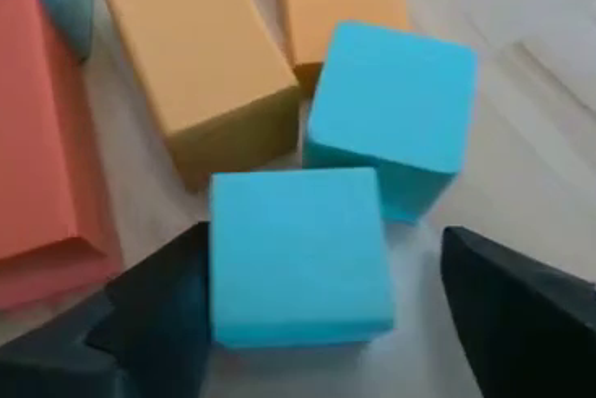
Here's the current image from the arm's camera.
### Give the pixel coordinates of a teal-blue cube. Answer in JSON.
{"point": [298, 255]}

